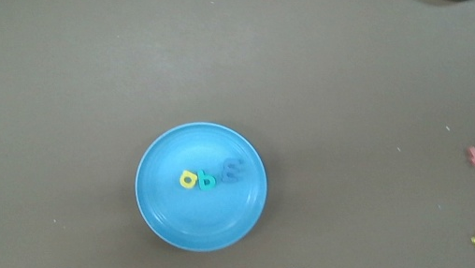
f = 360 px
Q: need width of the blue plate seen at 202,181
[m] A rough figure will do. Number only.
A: 0.20
